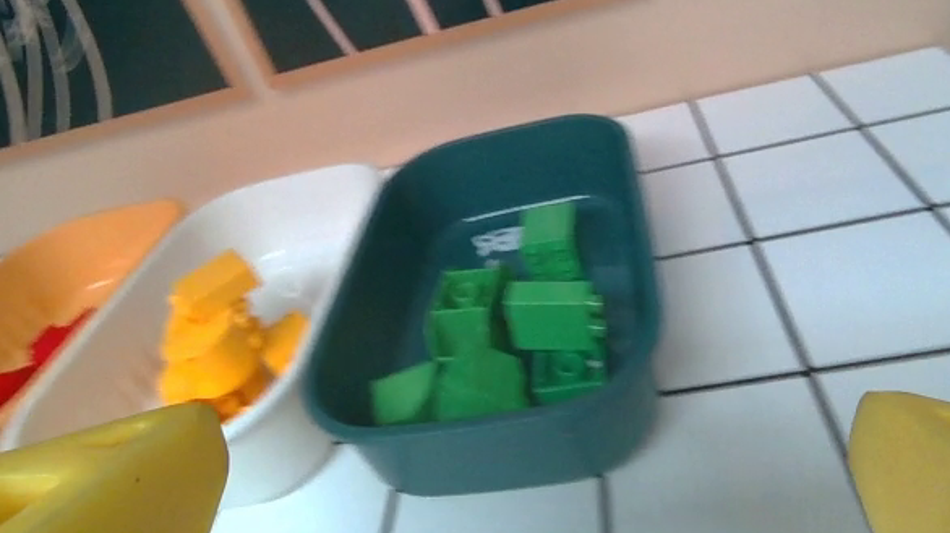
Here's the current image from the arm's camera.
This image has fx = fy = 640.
How far across, left or right, is the white bin at pixel 294,224 from the jaws?
(1) 6.9 inches left (2) 6.9 inches right
1
Looking at the image, is the green lego at pixel 548,224 situated on the gripper's left or right?
(1) right (2) left
1
How much do the fingers need to go left or right to get in line with the teal bin at pixel 448,211?
(1) 2.1 inches right (2) 2.1 inches left
2
